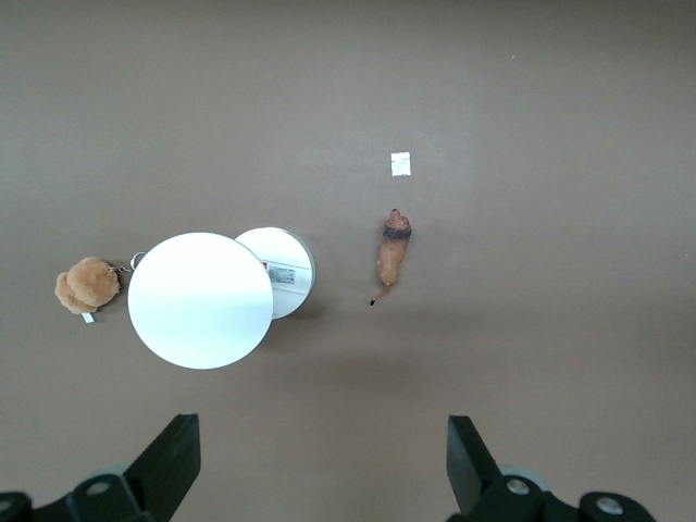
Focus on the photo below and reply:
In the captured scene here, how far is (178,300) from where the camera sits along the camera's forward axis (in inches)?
13.63

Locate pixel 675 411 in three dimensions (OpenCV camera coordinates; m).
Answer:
(0.445, 0.200, 0.574)

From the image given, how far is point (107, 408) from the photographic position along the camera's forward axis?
592 millimetres

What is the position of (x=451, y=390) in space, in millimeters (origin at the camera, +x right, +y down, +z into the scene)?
(138, 172, 578)

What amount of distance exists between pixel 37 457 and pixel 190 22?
2.099 feet

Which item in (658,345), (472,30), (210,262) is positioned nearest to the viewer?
(210,262)

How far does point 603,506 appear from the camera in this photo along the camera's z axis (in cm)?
9.5

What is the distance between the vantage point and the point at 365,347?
0.57 metres

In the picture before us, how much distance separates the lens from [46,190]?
56.1 centimetres

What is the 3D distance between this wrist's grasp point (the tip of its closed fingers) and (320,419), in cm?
45.0

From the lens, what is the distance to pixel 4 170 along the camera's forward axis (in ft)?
1.83

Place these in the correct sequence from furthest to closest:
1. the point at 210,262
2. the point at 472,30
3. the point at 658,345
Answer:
1. the point at 658,345
2. the point at 472,30
3. the point at 210,262

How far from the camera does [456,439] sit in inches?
5.34

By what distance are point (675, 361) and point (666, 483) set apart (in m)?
0.17

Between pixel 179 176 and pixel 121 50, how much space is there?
0.18 metres

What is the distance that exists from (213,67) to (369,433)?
531 mm

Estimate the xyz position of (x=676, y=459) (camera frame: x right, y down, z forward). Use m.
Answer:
(0.451, 0.269, 0.581)

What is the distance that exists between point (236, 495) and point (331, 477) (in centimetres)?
13.9

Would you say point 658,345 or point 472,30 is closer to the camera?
point 472,30

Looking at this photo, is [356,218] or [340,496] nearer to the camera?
[356,218]

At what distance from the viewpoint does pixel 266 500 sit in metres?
0.60

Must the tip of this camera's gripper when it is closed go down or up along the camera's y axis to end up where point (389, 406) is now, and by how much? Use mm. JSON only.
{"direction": "down", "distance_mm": 132}

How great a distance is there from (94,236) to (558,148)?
62.7 cm

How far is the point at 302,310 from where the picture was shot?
572 mm

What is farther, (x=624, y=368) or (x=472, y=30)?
(x=624, y=368)

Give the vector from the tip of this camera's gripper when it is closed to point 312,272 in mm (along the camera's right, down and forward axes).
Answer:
(-39, -54, 379)

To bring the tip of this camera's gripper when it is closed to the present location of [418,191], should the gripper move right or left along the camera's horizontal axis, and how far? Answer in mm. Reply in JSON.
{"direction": "right", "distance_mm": 98}
